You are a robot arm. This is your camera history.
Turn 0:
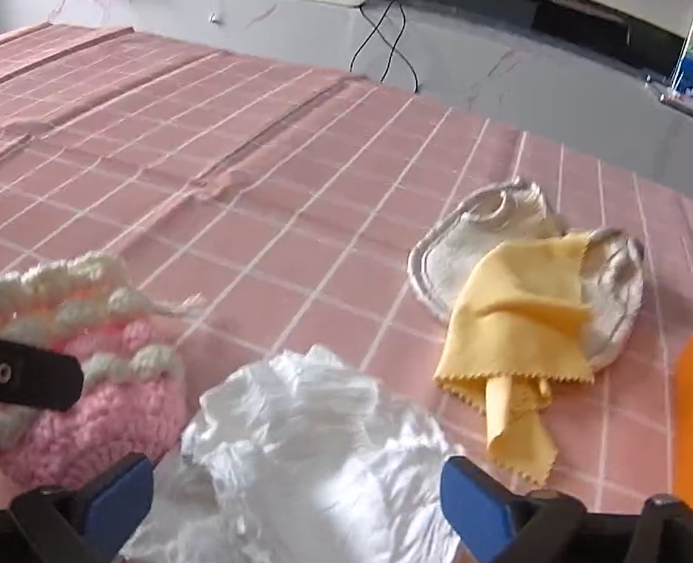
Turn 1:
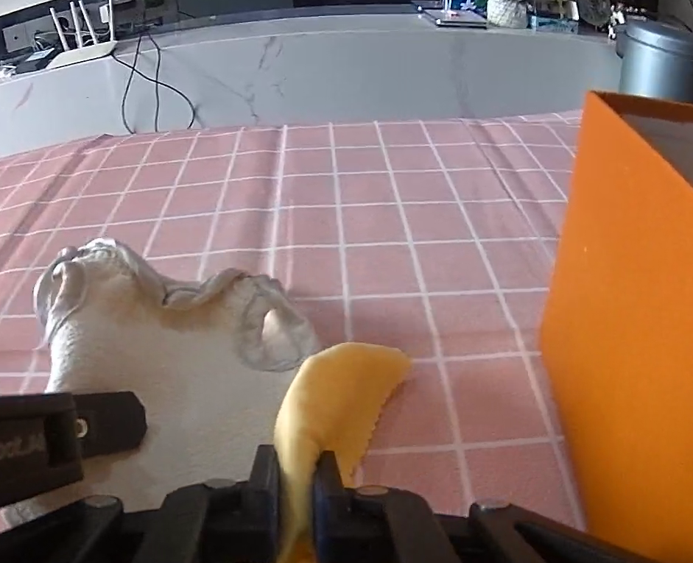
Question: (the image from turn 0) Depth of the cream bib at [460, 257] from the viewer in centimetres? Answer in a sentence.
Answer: The cream bib at [460, 257] lies at roughly 30.5 centimetres from the camera.

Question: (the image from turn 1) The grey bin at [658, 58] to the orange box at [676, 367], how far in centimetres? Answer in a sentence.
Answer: The distance from the grey bin at [658, 58] to the orange box at [676, 367] is 138.8 centimetres.

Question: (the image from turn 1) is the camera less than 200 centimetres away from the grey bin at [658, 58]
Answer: Yes

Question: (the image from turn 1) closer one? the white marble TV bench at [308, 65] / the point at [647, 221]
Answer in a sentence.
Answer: Between the white marble TV bench at [308, 65] and the point at [647, 221], the lens is nearest to the point at [647, 221].

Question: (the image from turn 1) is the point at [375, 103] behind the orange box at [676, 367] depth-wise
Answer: Yes

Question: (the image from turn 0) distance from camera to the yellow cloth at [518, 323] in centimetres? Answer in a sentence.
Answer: The distance from the camera to the yellow cloth at [518, 323] is 25.2 centimetres.

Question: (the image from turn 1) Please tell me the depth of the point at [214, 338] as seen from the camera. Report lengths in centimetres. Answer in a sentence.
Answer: Seen from the camera, the point at [214, 338] lies at a depth of 18.9 centimetres.

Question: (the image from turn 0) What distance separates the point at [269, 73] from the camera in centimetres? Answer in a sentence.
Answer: Looking through the camera, the point at [269, 73] is about 54.7 centimetres away.

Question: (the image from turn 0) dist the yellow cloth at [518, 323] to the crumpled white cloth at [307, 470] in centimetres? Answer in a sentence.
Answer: The direct distance between the yellow cloth at [518, 323] and the crumpled white cloth at [307, 470] works out to 14.3 centimetres.

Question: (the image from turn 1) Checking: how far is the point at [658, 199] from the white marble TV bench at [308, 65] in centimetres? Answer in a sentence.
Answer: The straight-line distance between the point at [658, 199] and the white marble TV bench at [308, 65] is 136.4 centimetres.

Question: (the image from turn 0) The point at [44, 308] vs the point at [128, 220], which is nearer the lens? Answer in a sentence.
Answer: Comparing how far the point at [44, 308] and the point at [128, 220] are from the camera, the nearer is the point at [44, 308].

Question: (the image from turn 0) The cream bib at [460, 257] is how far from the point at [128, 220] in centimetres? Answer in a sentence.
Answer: A string stretched from the point at [128, 220] to the cream bib at [460, 257] would measure 19.2 centimetres.

